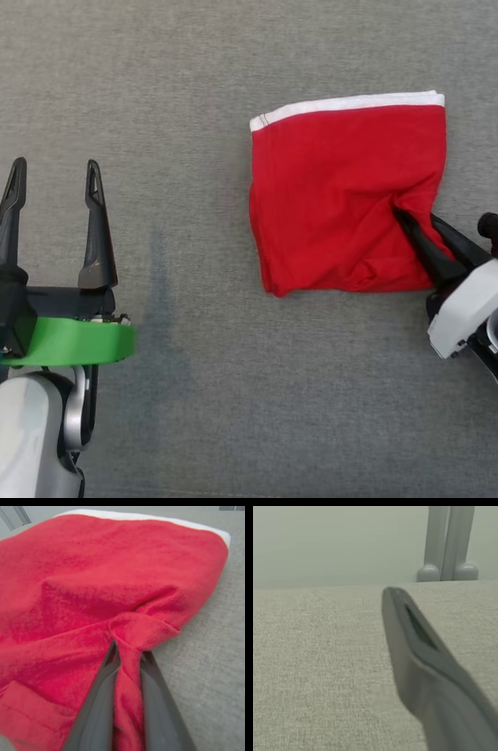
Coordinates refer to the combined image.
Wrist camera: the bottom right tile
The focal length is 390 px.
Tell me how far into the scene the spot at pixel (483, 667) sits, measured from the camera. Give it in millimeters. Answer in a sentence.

The distance between the lens and the spot at pixel (483, 667) is 292 mm.

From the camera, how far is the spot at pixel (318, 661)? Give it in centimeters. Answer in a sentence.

The spot at pixel (318, 661) appears at a camera distance of 29 cm.

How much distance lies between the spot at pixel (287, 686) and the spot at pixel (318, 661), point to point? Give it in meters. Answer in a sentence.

The estimated distance from the spot at pixel (318, 661) to the spot at pixel (287, 686) is 0.03 m.

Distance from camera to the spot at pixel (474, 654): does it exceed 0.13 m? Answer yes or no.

yes

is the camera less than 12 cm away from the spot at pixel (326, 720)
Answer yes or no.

no

